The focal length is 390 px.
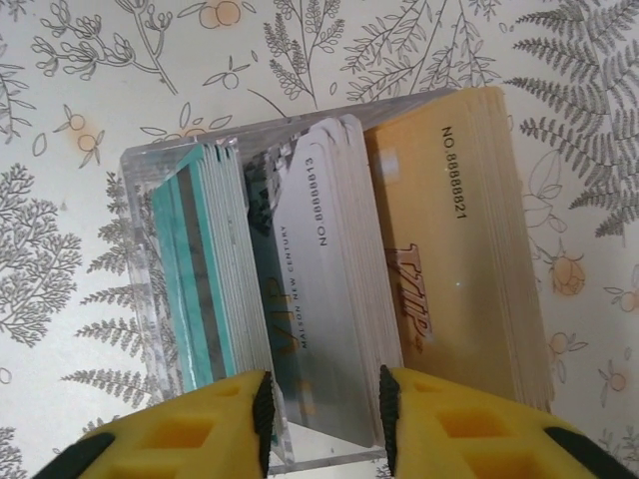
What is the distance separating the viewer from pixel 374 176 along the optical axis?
121 mm

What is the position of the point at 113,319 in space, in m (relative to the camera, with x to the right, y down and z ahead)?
(-0.084, 0.032, 0.155)

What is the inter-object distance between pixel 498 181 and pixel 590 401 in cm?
15.3

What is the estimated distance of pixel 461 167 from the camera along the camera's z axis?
0.102m

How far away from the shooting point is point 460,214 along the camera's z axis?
0.339ft

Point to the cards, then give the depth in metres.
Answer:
(329, 269), 0.110 metres

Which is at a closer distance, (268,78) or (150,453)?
(150,453)

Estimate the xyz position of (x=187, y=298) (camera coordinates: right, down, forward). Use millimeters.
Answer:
(-43, 19, 124)

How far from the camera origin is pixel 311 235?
0.113 metres

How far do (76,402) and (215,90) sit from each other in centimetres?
13.8

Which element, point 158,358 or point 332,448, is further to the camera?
point 158,358

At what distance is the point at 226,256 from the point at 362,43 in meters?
0.121

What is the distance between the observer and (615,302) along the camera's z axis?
0.619ft

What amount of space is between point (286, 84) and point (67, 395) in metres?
0.155

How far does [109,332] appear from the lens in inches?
6.11

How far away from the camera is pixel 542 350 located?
99 millimetres

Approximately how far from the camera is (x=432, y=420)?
6.6 centimetres

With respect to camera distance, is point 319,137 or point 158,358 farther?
point 158,358
